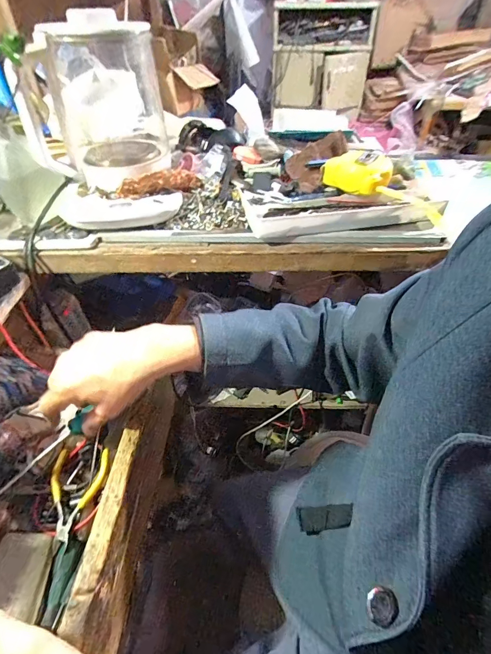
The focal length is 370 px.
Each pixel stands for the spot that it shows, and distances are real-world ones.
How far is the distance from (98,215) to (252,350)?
0.30m

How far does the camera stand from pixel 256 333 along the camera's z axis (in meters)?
0.40

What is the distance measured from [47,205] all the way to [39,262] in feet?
0.27

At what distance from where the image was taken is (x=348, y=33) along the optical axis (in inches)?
86.74

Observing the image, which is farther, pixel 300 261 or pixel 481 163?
pixel 481 163

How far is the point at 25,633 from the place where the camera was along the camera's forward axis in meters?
0.25

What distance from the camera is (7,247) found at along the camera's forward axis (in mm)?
500

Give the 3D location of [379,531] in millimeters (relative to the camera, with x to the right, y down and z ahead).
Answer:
(90, 138, 248)

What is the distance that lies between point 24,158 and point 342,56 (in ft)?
8.18

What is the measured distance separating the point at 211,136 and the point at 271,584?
2.237 feet

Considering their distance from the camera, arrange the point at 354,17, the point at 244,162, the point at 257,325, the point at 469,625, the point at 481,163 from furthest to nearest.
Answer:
the point at 354,17
the point at 481,163
the point at 244,162
the point at 257,325
the point at 469,625

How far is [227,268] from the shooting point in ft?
1.65

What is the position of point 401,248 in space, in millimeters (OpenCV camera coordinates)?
(201, -101, 475)

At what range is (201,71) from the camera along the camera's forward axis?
1625mm

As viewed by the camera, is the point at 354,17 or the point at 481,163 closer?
the point at 481,163

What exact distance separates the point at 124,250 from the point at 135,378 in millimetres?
209

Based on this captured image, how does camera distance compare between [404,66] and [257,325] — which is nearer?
[257,325]

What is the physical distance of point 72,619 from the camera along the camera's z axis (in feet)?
0.98

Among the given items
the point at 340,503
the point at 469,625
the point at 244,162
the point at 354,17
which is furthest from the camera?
the point at 354,17

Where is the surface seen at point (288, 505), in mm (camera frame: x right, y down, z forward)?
(63, 262, 541)

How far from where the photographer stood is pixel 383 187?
1.602ft

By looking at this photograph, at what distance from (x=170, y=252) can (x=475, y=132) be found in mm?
2078

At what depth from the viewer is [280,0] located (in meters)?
2.04
